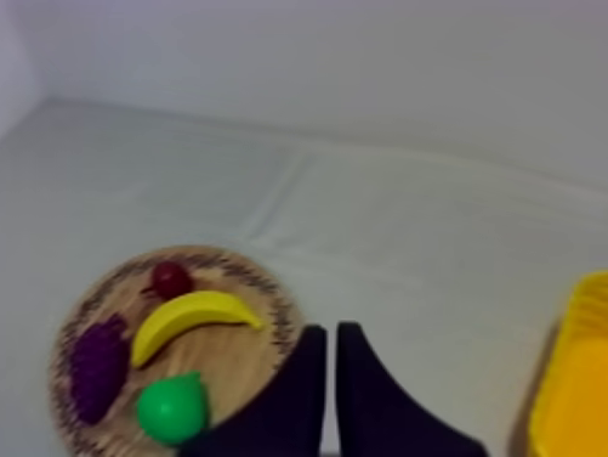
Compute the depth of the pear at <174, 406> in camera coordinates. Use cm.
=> 38.4 centimetres
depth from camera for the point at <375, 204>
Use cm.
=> 57.2 centimetres
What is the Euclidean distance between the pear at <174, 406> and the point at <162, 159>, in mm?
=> 401 millimetres
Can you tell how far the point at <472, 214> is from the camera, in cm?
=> 54.8 centimetres
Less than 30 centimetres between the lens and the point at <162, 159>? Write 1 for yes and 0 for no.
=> 0
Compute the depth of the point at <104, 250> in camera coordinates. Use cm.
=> 57.6 centimetres
